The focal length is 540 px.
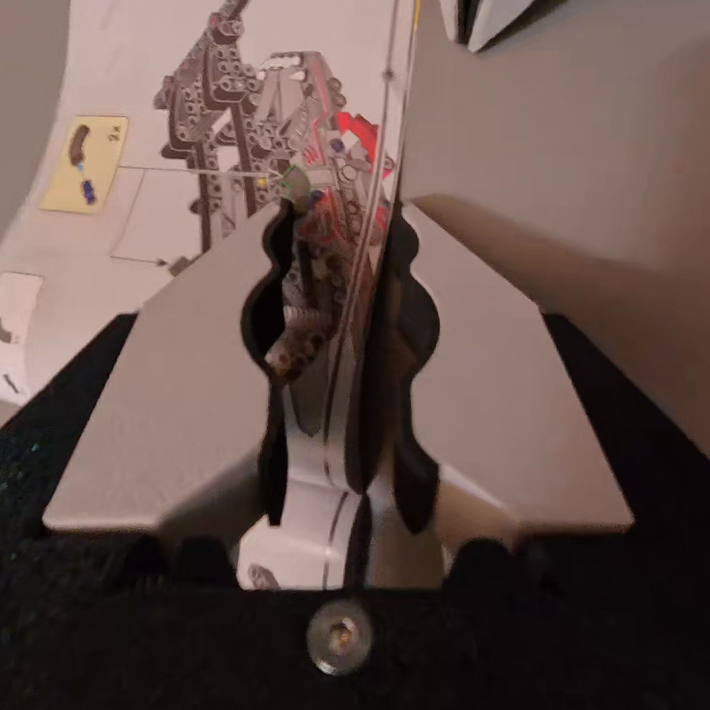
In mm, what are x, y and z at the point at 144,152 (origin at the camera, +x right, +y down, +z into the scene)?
(-71, -69, 169)

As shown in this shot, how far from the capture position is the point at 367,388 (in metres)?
0.161

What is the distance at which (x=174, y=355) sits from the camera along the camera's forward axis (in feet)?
0.287

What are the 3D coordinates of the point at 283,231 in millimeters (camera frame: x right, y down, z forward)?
(-17, -30, 121)

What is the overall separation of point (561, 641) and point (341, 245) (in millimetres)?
118

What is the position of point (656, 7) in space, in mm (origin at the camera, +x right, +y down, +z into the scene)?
(75, -87, 123)

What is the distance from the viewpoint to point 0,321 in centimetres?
17.7

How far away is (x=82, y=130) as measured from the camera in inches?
6.94

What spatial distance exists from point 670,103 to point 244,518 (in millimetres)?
134

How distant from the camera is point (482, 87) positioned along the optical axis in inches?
5.43

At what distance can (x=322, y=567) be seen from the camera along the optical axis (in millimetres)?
172

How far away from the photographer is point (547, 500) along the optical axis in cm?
7.0

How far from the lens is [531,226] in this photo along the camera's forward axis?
0.140 meters

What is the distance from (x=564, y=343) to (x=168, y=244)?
0.125 meters

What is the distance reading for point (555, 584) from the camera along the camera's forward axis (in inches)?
2.53
